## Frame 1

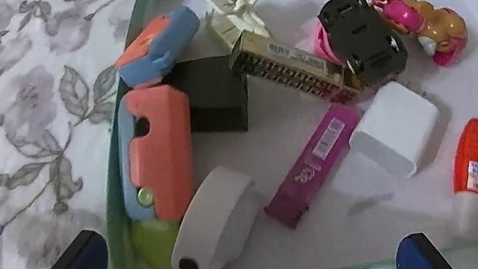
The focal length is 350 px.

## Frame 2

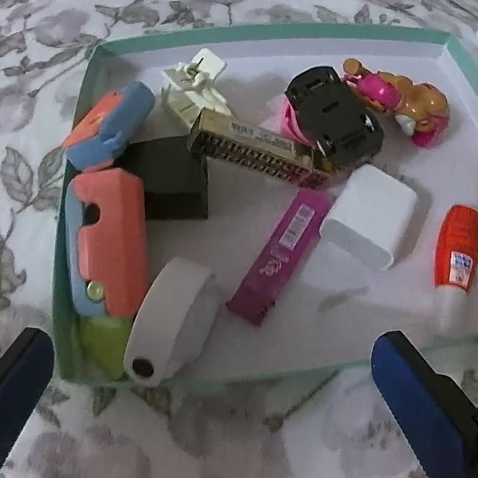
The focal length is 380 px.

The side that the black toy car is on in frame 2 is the right.
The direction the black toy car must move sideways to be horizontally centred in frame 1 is left.
